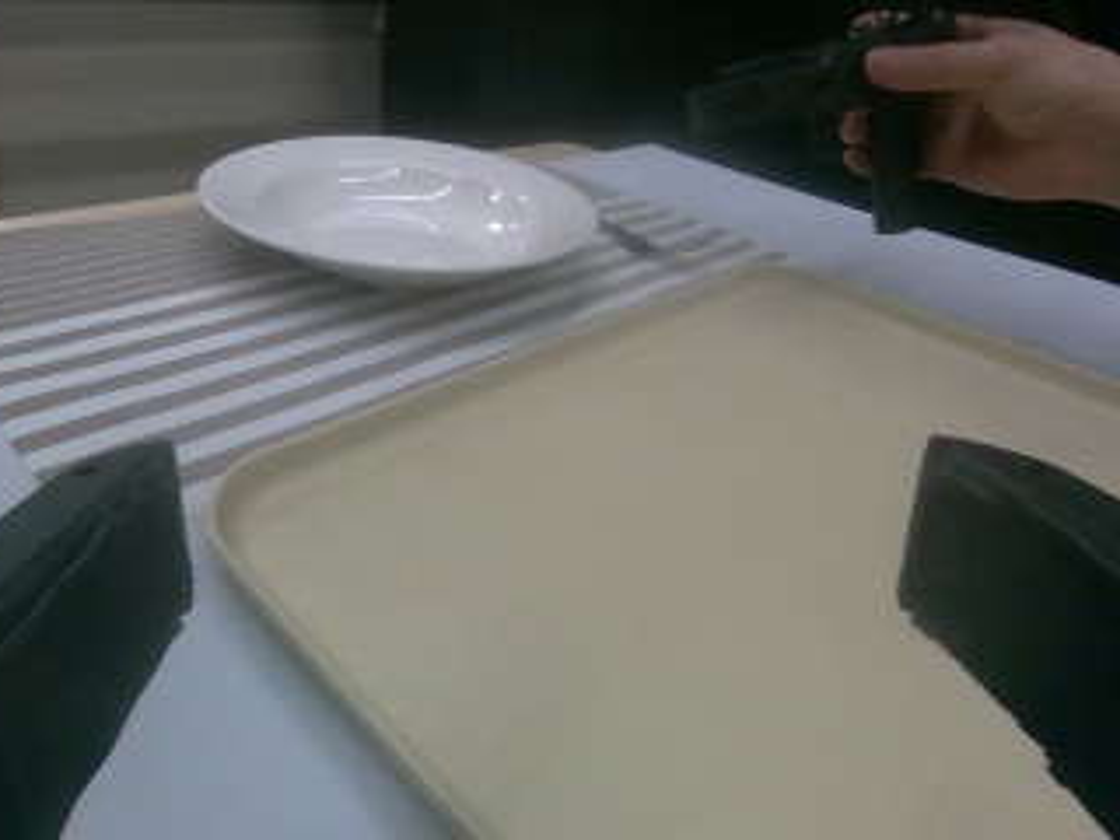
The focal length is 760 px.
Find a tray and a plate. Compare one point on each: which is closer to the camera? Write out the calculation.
Tray: at (572, 554), depth ≈ 23.8 cm
Plate: at (400, 211), depth ≈ 46.8 cm
Depths: 23.8 < 46.8
Closer: tray
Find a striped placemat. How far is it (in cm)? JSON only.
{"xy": [134, 330], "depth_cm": 32.8}
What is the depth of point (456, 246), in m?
0.439
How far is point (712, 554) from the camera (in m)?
0.245
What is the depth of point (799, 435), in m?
0.311
